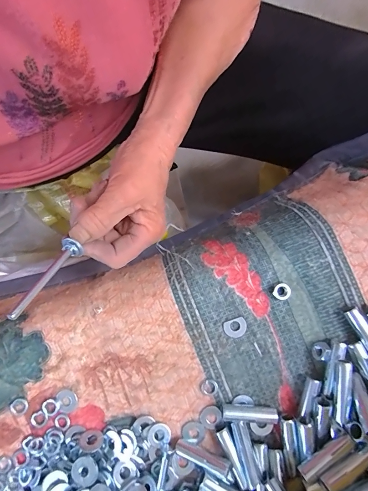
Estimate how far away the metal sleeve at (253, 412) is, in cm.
24.3
